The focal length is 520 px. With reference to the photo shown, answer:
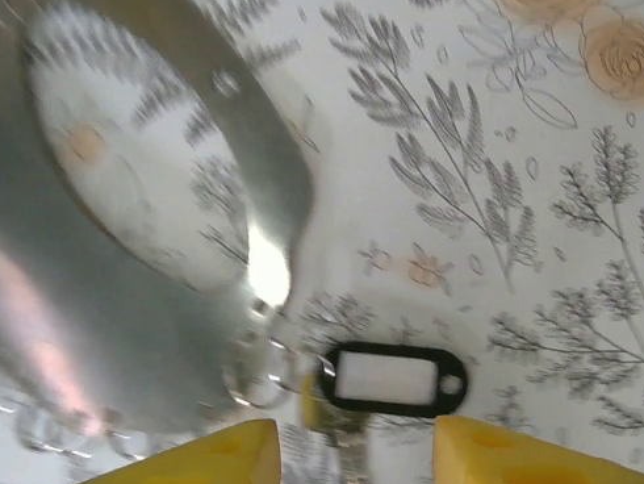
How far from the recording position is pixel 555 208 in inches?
6.41

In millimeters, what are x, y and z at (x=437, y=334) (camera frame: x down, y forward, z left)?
(30, 163, -37)

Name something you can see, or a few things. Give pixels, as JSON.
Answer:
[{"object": "keyring", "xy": [255, 371]}]

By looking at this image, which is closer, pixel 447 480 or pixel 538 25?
pixel 447 480

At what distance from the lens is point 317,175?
0.17 metres

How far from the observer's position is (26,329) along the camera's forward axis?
0.17m

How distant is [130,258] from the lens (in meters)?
0.17

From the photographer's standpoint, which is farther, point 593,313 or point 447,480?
point 593,313

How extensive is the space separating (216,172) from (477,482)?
132 mm

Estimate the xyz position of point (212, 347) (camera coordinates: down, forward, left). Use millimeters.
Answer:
(34, 168, 35)

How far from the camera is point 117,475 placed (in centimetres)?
7.2

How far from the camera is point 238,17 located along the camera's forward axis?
17.5cm

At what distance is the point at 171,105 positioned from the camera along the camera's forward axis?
17.4 cm

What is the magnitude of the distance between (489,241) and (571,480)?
104mm

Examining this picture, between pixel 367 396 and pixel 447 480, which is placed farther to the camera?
pixel 367 396

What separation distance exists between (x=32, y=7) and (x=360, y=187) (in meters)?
0.13

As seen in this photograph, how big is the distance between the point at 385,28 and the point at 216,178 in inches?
2.97

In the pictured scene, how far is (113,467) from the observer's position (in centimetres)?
16.8
